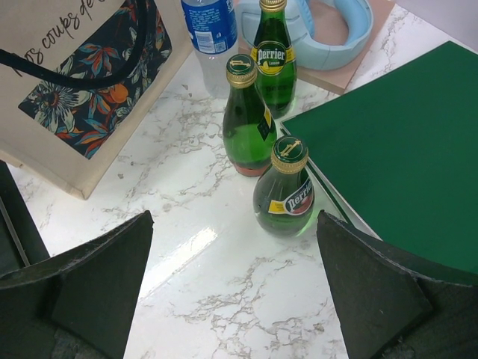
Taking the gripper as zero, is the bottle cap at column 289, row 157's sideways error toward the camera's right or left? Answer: Right
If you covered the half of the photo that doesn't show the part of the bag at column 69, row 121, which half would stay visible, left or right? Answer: Left
